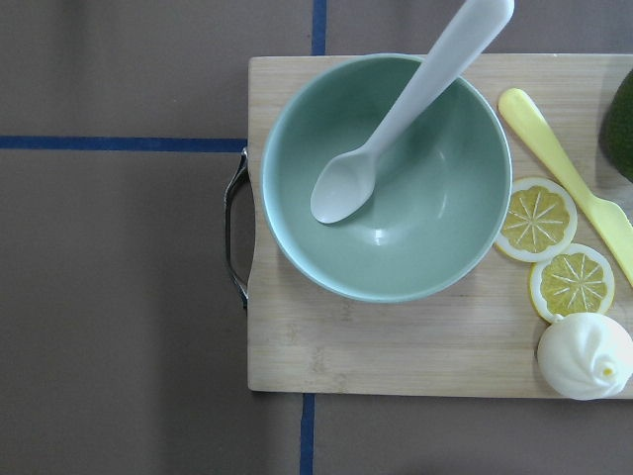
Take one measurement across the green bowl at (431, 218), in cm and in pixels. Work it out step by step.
Actual size ≈ 13.5 cm
Edge pixels: (274, 126), (496, 232)
Apparent size = √((496 - 274)² + (232 - 126)²) = 246 px
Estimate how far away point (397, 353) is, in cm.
32.7
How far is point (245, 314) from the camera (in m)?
0.345
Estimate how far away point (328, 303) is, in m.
0.327
